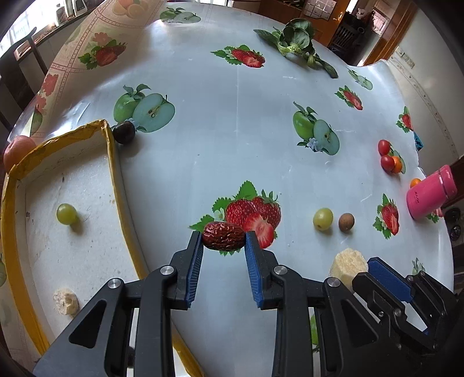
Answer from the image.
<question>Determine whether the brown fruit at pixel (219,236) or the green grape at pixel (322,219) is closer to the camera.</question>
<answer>the brown fruit</answer>
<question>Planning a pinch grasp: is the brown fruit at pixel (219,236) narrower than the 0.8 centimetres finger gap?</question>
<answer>no</answer>
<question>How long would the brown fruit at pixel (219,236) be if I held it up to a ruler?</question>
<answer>2.7 centimetres</answer>
